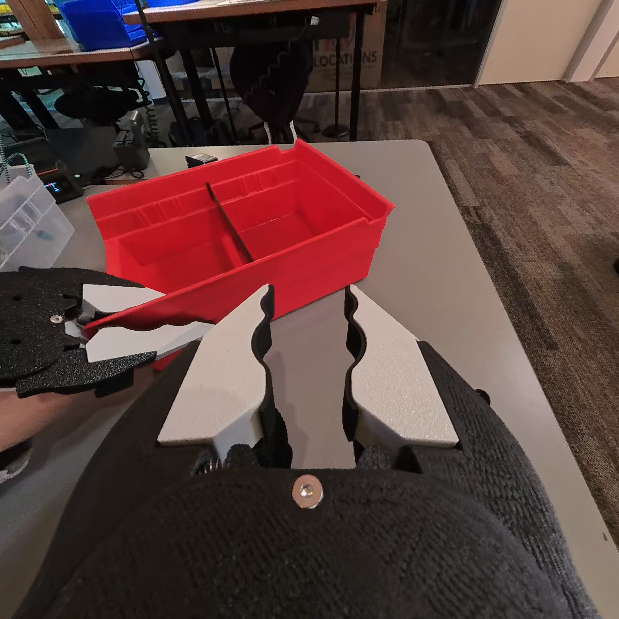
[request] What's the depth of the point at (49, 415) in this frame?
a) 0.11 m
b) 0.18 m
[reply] b)
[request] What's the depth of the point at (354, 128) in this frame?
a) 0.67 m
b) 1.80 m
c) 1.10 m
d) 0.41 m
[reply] b)
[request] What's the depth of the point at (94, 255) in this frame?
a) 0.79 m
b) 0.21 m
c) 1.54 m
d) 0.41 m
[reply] d)
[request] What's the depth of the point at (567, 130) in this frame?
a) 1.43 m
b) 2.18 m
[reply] b)
